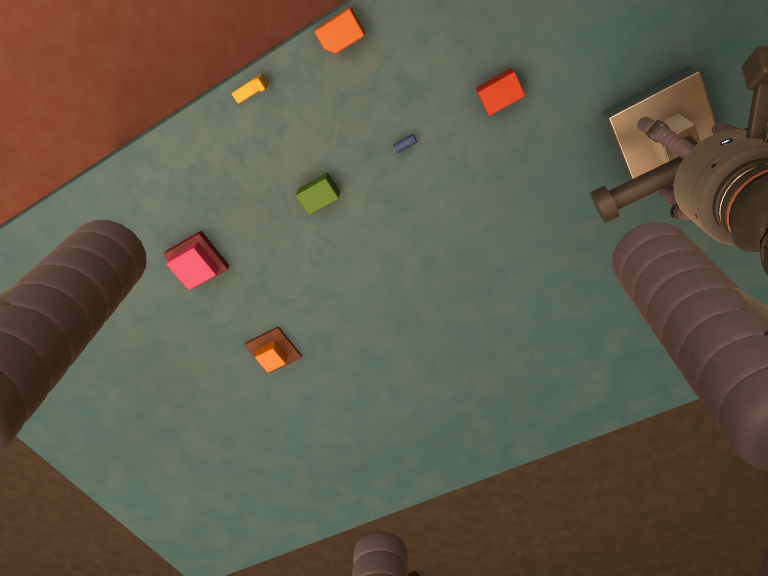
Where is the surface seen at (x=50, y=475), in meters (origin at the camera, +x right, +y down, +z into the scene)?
(-1.181, 0.664, 2.135)

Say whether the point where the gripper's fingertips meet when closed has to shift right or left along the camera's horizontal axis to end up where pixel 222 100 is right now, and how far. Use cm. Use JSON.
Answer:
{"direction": "left", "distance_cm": 18.2}

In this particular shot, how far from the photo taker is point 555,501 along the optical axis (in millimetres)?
2163

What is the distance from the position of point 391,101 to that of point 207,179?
242 millimetres

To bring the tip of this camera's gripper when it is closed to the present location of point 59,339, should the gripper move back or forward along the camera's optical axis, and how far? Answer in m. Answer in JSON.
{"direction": "back", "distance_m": 0.043}

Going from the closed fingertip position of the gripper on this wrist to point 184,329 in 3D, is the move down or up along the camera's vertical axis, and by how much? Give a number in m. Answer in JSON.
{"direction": "down", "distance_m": 0.041}

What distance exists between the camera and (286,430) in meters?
0.945

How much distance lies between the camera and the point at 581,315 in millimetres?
826

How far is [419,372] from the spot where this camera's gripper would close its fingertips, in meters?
0.762

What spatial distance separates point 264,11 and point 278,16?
32mm

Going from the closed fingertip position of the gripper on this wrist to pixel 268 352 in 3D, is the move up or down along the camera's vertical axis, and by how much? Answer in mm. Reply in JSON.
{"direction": "down", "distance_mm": 72}

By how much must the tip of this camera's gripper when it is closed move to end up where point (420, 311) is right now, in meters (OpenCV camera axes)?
(0.051, 0.015, 0.698)

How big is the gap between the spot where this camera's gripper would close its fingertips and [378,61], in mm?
595

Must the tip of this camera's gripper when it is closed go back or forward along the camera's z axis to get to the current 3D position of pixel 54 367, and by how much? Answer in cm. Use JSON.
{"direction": "back", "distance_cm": 4.5}

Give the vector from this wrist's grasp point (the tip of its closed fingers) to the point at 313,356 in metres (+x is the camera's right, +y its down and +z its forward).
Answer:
(-0.101, 0.081, 0.741)

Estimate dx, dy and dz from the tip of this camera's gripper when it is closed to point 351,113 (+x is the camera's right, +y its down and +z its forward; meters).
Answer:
(-0.036, -0.217, 0.561)

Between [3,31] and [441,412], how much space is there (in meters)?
1.305

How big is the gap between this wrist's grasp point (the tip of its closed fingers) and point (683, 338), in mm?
62

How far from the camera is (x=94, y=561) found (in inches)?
93.82

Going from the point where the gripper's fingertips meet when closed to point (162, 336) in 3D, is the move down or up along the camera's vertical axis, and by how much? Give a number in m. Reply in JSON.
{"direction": "down", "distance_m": 0.051}
